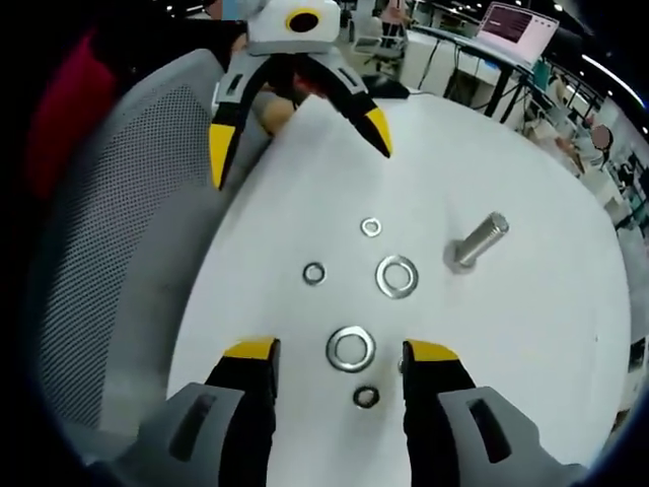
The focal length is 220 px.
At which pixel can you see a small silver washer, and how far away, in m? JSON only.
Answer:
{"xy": [366, 397], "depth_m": 0.130}

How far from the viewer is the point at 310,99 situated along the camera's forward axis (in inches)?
12.02

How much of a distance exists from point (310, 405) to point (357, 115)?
23.1 centimetres

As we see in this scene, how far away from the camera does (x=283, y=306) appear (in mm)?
161

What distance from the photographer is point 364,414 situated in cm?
12.4

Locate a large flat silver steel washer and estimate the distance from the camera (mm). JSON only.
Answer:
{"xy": [351, 349], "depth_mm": 147}

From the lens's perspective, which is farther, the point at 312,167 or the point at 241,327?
the point at 312,167

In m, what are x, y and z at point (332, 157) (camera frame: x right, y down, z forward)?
(0.000, -0.104, 0.233)

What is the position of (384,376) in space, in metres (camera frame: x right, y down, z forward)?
(0.040, 0.097, 0.137)

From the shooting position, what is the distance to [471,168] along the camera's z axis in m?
0.238

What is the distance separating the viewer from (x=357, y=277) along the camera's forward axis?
172 millimetres

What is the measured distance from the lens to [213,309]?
15.7cm

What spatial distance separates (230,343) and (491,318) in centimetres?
23.1

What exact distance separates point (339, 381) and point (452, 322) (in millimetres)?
105

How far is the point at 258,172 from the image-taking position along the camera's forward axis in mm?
223

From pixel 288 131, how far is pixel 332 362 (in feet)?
0.907

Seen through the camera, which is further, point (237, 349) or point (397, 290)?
point (397, 290)

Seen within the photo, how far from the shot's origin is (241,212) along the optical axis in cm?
19.9

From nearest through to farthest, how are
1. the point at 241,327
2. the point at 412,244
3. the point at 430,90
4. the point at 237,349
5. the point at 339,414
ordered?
the point at 237,349, the point at 339,414, the point at 241,327, the point at 412,244, the point at 430,90
